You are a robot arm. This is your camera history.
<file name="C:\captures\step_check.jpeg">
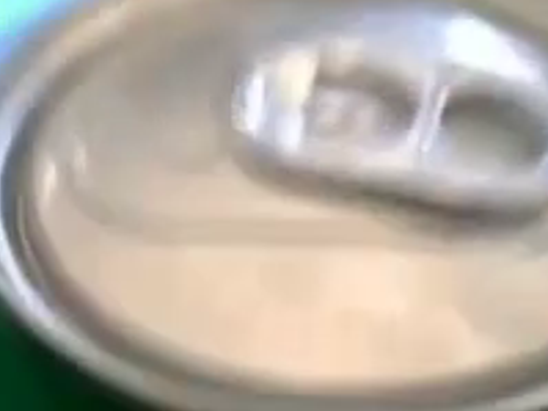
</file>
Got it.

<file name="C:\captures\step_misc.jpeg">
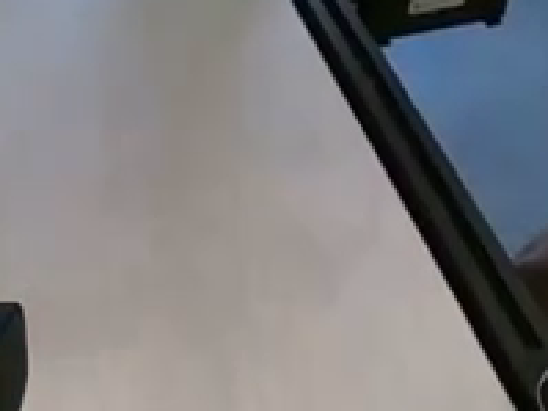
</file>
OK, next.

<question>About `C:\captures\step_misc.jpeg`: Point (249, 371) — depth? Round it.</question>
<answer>about 30 cm</answer>
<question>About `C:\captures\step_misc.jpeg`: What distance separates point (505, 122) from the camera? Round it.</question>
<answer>about 145 cm</answer>
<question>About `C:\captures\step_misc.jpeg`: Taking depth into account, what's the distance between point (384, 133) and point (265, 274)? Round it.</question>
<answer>about 9 cm</answer>
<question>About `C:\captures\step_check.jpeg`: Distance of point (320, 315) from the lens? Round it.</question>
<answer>about 6 cm</answer>
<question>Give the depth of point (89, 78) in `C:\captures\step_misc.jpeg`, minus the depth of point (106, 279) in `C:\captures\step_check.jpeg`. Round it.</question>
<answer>32 cm</answer>
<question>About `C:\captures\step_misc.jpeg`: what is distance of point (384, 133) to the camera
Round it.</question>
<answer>about 37 cm</answer>
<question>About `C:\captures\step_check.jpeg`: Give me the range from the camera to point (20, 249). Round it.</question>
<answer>about 7 cm</answer>
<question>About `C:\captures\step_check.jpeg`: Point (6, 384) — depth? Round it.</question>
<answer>about 7 cm</answer>
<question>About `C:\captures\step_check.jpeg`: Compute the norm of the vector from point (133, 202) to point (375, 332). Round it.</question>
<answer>about 2 cm</answer>
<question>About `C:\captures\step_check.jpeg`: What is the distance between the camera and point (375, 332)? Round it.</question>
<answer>about 6 cm</answer>
